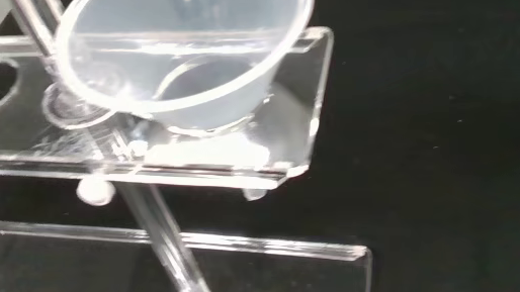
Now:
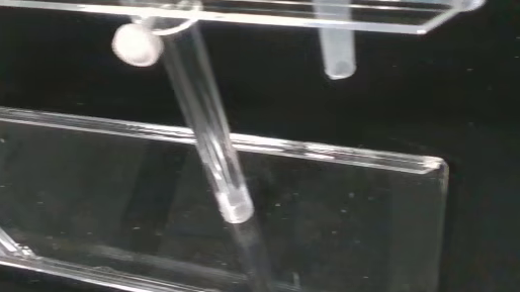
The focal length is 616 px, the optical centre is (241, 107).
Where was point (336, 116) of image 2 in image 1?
[282, 212]
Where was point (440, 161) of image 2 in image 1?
[366, 249]
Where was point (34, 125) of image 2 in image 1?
[28, 235]
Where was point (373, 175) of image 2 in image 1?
[312, 264]
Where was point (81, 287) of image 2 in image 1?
out of view
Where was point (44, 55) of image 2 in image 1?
hidden
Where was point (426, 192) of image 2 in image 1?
[354, 276]
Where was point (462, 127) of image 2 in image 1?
[386, 217]
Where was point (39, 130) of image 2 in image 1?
[33, 240]
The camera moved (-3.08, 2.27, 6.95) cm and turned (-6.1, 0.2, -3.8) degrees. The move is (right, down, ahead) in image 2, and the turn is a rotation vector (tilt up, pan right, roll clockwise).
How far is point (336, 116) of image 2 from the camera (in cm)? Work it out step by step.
Match in image 1: (282, 212)
Lens distortion: small
Without the rotation = (282, 212) rotated by (6.1, -0.2, 3.8) degrees = (275, 148)
Disparity in x = 275 − 336 = -61 px
Pixels from centre = 275 − 241 = 34 px
Depth = (focal length × move right − pixels from centre × move ahead) / disparity = (616 × (-3.08) − 34 × 6.95) / (-61) = (-1897.28 − 236.3) / (-61) = -2133.58 / (-61) = 35.0 cm
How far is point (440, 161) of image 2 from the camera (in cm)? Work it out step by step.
Match in image 1: (366, 249)
Lens distortion: small
Without the rotation = (366, 249) rotated by (6.1, -0.2, 3.8) degrees = (354, 189)
Disparity in x = 354 − 440 = -86 px
Pixels from centre = 354 − 241 = 113 px
Depth = (focal length × move right − pixels from centre × move ahead) / disparity = (616 × (-3.08) − 113 × 6.95) / (-86) = (-1897.28 − 785.35) / (-86) = -2682.63 / (-86) = 31.2 cm
